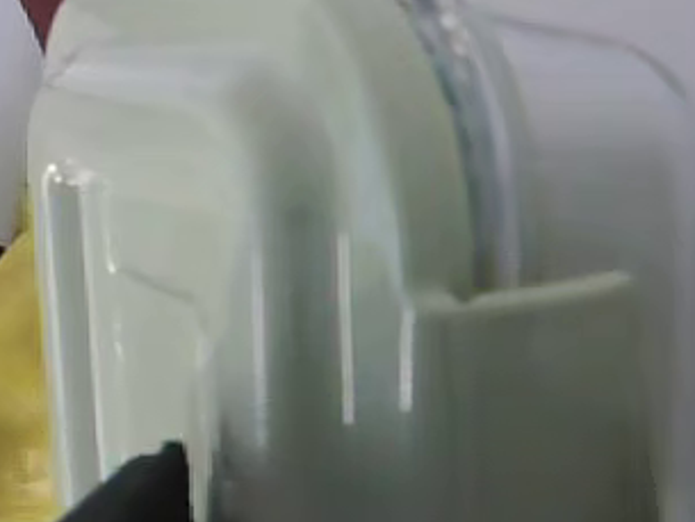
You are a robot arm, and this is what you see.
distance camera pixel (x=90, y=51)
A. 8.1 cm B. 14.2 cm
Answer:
B. 14.2 cm
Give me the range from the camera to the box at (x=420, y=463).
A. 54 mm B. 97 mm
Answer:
B. 97 mm
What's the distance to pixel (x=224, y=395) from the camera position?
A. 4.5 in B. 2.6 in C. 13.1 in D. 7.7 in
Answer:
A. 4.5 in
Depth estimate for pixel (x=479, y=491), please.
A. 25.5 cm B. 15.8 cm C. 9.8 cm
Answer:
C. 9.8 cm
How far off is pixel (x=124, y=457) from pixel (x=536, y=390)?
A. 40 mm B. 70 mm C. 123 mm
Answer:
B. 70 mm
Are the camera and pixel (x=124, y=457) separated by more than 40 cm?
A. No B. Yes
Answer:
A. No
